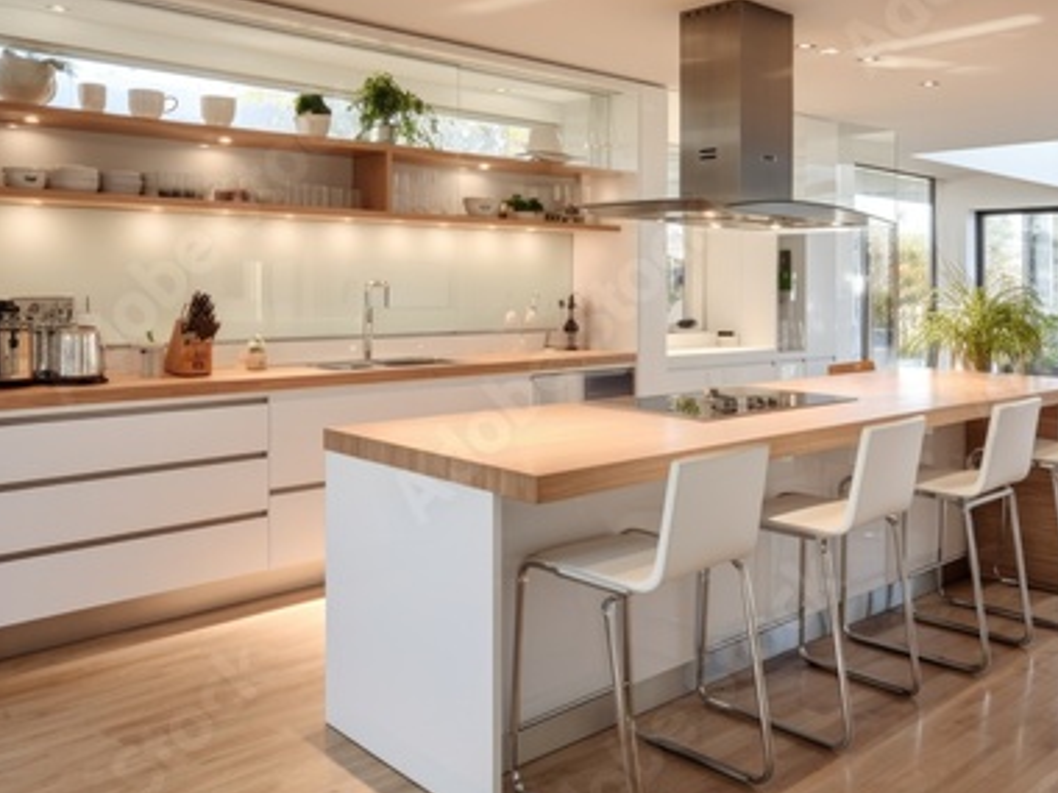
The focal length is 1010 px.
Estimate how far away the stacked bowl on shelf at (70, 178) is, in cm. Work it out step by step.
Edge pixels: (48, 176), (99, 179)
Actual span ≈ 20.1 cm
Span in the image = √((99 - 48)² + (179 - 176)²) = 51 px
Distance = focal length × actual span / span in the image = 1010 × 20.1 / 51 = 398.1 cm
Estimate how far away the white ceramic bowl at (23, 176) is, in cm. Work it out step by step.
Edge pixels: (2, 176), (45, 178)
Actual span ≈ 16.4 cm
Span in the image = √((45 - 2)² + (178 - 176)²) = 43 px
Distance = focal length × actual span / span in the image = 1010 × 16.4 / 43 = 385.2 cm
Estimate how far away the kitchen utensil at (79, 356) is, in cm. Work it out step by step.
Edge pixels: (76, 323), (76, 383)
Actual span ≈ 22.1 cm
Span in the image = 383 - 323 = 60 px
Distance = focal length × actual span / span in the image = 1010 × 22.1 / 60 = 372.0 cm
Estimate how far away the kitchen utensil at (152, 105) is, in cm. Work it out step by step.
Edge pixels: (127, 101), (177, 105)
Actual span ≈ 20.3 cm
Span in the image = √((177 - 127)² + (105 - 101)²) = 50 px
Distance = focal length × actual span / span in the image = 1010 × 20.3 / 50 = 410.1 cm
